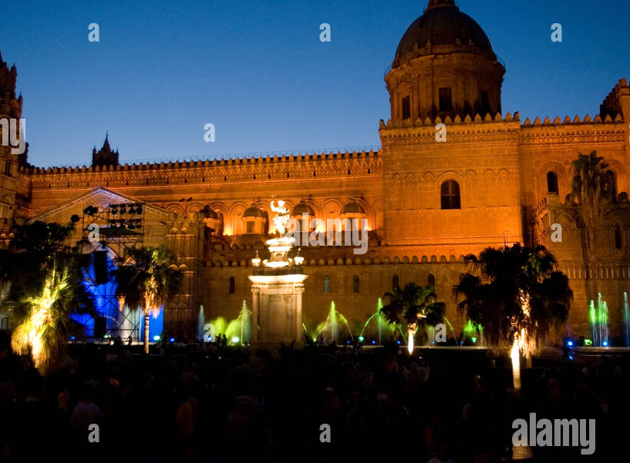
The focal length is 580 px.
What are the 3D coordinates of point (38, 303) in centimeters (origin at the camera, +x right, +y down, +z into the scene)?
(-849, 221, 1789)

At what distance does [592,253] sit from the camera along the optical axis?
3315 centimetres

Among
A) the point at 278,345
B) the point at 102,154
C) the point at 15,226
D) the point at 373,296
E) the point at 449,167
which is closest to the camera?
the point at 278,345

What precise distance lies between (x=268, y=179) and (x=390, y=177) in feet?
38.3

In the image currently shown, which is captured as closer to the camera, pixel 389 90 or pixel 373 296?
pixel 373 296

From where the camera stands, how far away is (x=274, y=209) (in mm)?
22813

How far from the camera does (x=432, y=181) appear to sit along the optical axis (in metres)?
42.8

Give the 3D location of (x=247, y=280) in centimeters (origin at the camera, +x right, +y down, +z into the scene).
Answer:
(-448, 323, 3843)

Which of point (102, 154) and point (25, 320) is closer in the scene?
point (25, 320)

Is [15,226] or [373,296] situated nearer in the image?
[15,226]

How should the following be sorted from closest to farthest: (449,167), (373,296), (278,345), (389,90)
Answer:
(278,345) < (373,296) < (449,167) < (389,90)

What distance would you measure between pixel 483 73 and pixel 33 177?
4079 centimetres

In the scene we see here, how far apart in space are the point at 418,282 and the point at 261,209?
17438 mm

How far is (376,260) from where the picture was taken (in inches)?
1450

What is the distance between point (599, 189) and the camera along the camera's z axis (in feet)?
111

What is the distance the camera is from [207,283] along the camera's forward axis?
39438mm

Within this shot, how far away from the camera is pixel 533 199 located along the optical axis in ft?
138

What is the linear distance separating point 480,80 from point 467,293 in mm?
29825

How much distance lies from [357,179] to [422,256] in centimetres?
1353

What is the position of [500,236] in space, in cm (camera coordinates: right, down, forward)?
(1316, 39, 4091)

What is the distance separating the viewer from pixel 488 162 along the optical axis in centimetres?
4221

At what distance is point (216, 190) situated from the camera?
166 ft

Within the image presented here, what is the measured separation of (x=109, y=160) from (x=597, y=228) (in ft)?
194
